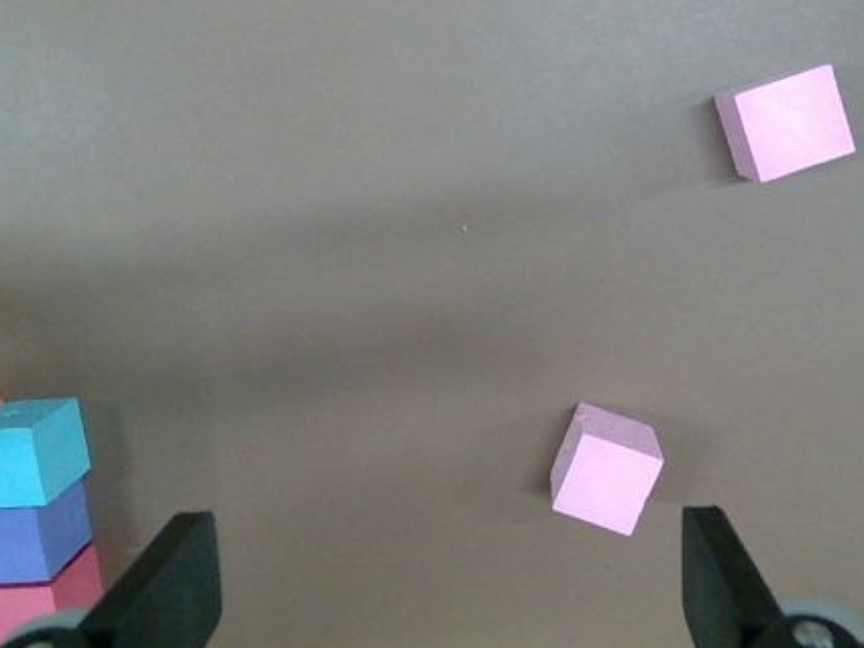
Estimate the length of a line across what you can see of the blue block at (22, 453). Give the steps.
Real span: about 8.1 cm
Edge pixels: (13, 401), (32, 503)
Span in pixels = sqrt((32 - 13)^2 + (503 - 401)^2) = 104 px
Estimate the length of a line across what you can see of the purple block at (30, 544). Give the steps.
Real span: about 5.7 cm
Edge pixels: (21, 508), (41, 581)
Span in pixels = sqrt((41 - 21)^2 + (581 - 508)^2) = 76 px
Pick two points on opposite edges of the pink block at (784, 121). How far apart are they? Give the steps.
Real span: about 5.8 cm
Edge pixels: (773, 82), (799, 170)
Span in pixels = sqrt((799 - 773)^2 + (170 - 82)^2) = 92 px
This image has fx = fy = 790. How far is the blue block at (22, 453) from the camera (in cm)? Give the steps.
Distance from the camera = focal length * real span / span in pixels = 790 * 8.1 / 104 = 61.5 cm
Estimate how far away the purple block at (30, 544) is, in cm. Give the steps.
Distance from the camera = focal length * real span / span in pixels = 790 * 5.7 / 76 = 59.2 cm
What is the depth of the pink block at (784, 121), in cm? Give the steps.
Distance from the camera = focal length * real span / span in pixels = 790 * 5.8 / 92 = 49.8 cm
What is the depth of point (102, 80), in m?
0.57
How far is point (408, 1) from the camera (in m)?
0.55
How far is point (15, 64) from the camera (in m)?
0.57
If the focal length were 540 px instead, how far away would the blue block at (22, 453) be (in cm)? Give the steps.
Distance from the camera = focal length * real span / span in pixels = 540 * 8.1 / 104 = 42.1 cm
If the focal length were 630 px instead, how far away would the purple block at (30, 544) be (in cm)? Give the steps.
Distance from the camera = focal length * real span / span in pixels = 630 * 5.7 / 76 = 47.2 cm
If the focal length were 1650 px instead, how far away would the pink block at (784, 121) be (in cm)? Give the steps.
Distance from the camera = focal length * real span / span in pixels = 1650 * 5.8 / 92 = 104.0 cm
